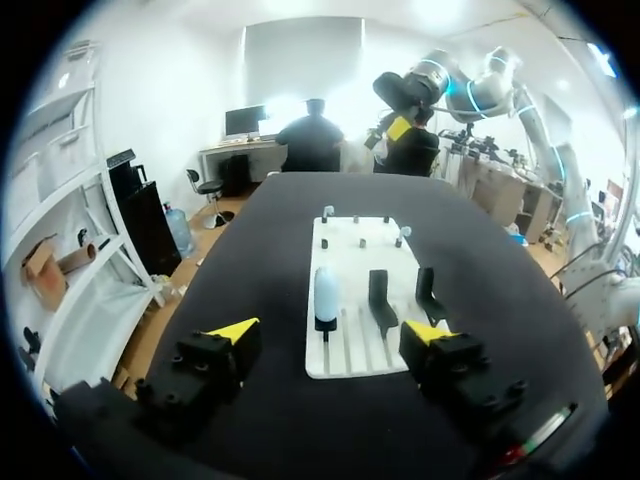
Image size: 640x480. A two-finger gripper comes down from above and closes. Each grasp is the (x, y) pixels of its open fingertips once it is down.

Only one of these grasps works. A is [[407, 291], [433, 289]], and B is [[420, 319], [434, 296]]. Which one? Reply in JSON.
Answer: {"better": "A", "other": "slips"}

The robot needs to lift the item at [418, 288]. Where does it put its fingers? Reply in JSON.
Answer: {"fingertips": [[403, 311], [449, 301]]}

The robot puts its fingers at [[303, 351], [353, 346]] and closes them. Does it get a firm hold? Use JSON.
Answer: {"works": false, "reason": "misses"}

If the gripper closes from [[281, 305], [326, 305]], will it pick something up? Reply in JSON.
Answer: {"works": false, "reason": "finger_hits_object"}

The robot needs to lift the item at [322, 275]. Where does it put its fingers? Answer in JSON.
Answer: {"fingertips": [[303, 307], [348, 307]]}

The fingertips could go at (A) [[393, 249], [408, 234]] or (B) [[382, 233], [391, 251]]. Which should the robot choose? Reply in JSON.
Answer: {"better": "A", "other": "misses"}

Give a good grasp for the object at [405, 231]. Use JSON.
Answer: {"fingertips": [[397, 233], [406, 251]]}

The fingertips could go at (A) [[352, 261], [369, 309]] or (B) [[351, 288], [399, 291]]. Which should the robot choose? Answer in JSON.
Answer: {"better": "B", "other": "slips"}

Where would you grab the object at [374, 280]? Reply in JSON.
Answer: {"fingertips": [[359, 313], [397, 310]]}

